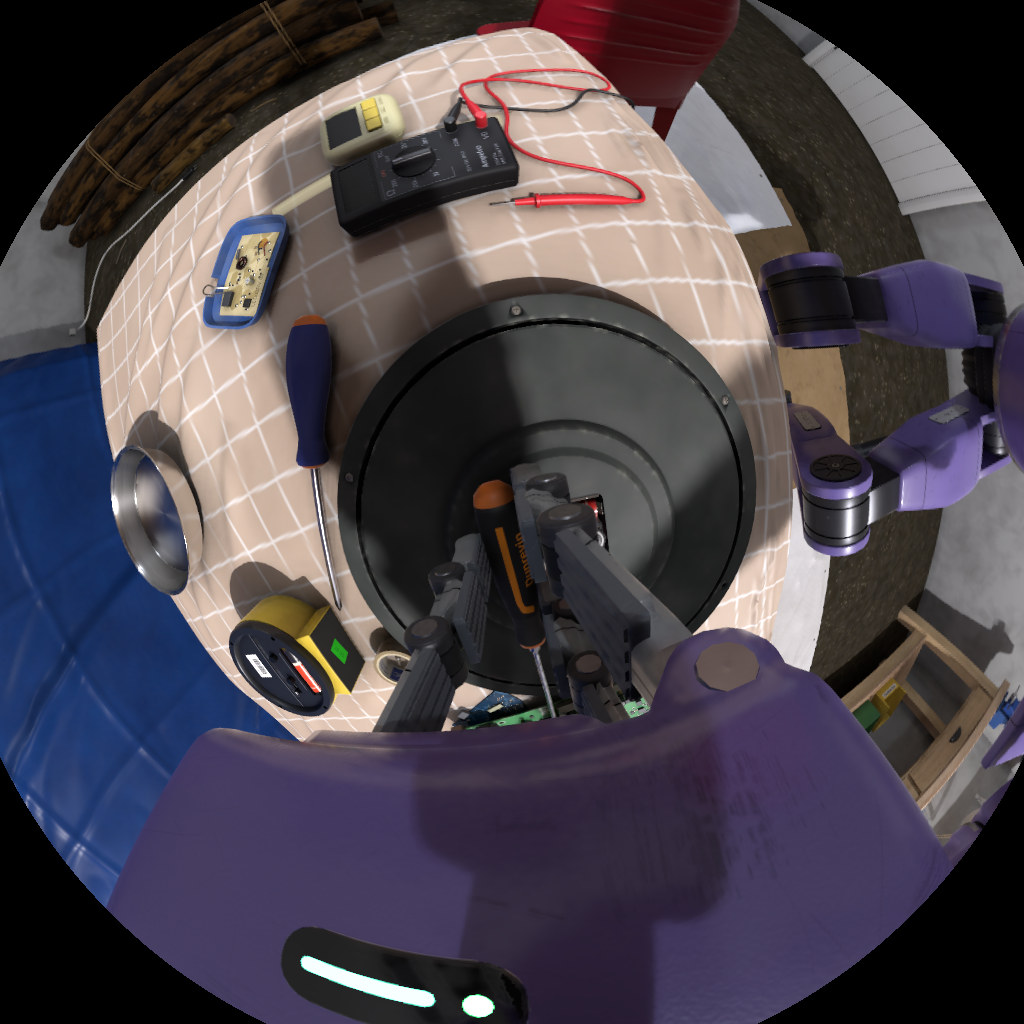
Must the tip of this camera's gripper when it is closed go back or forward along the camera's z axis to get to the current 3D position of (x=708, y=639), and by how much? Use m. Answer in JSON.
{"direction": "back", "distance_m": 0.110}

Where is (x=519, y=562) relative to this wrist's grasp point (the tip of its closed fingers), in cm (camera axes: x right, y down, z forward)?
(0.5, 0.0, 0.9)

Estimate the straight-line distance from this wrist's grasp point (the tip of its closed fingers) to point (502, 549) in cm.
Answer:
0.9

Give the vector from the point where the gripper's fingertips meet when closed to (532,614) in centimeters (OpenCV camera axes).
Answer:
(1.2, 2.9, 2.3)

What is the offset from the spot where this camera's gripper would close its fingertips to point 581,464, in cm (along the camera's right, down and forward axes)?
(3.9, -4.9, 3.4)

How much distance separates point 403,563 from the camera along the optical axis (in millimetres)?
208

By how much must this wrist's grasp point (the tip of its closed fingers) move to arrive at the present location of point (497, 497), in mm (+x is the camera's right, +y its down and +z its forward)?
(-4, -29, -2)

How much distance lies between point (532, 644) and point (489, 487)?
8.9 cm

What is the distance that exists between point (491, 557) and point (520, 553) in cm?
1.3

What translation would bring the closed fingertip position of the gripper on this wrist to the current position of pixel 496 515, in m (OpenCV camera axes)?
(-0.005, -0.022, -0.001)

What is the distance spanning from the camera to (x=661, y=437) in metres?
0.183

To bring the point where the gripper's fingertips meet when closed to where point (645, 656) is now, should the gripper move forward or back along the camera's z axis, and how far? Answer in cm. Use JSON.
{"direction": "back", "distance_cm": 10.2}

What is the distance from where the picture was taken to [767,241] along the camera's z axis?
477 millimetres

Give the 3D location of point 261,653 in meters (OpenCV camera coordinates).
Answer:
(-0.213, 0.120, 0.219)

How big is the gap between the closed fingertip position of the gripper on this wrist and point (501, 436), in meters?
0.074

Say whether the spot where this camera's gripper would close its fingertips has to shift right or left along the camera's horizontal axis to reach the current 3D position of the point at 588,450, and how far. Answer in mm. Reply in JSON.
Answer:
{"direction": "right", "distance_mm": 43}

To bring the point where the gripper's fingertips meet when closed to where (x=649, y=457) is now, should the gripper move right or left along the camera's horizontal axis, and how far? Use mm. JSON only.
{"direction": "right", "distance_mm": 81}

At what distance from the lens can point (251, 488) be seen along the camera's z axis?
0.220 metres

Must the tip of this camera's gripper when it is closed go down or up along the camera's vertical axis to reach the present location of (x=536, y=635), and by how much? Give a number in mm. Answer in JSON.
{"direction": "down", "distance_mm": 42}
